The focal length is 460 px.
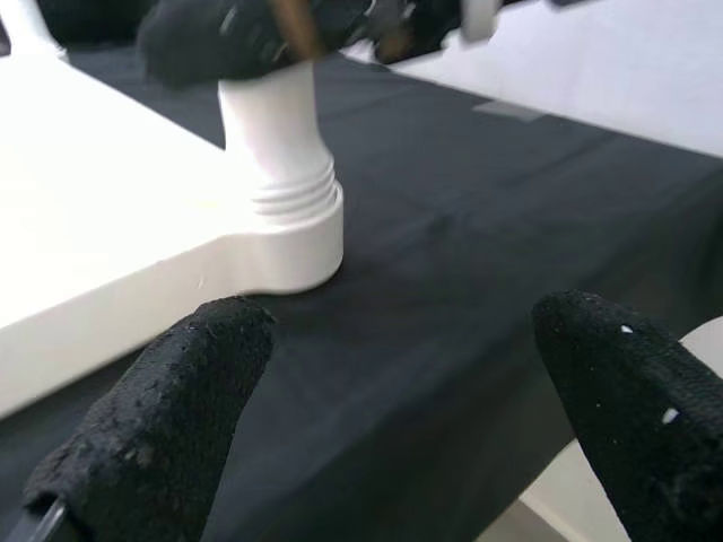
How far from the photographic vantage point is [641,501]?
68 mm

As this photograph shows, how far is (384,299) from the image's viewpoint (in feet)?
0.729

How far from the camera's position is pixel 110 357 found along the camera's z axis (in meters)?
0.198

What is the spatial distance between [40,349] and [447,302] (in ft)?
0.564

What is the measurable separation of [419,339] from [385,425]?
0.045m

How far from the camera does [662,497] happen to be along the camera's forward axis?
0.064 meters

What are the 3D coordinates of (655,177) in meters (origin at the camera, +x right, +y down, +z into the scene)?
(0.211, -0.070, 0.339)

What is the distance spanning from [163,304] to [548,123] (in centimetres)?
37.9

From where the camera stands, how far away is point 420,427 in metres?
0.179

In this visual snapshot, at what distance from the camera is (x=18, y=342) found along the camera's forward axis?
0.575ft

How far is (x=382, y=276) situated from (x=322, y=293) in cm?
3.2

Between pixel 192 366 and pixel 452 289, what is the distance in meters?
0.173

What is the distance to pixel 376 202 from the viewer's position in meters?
0.300

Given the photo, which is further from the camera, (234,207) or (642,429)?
(234,207)

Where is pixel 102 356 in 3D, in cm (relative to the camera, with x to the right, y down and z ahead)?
(-11.3, 3.5, 19.6)

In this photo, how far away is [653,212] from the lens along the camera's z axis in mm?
301

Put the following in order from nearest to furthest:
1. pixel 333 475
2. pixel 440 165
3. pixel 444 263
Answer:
pixel 333 475 → pixel 444 263 → pixel 440 165

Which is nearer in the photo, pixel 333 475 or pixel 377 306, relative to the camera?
pixel 333 475

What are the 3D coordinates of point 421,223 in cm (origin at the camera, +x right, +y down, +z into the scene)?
(3.3, -3.0, 28.1)

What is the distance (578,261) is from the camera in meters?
0.253

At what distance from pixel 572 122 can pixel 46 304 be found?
0.435 meters

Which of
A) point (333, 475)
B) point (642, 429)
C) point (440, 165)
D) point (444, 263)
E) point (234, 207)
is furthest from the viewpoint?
point (440, 165)

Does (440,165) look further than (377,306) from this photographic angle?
Yes
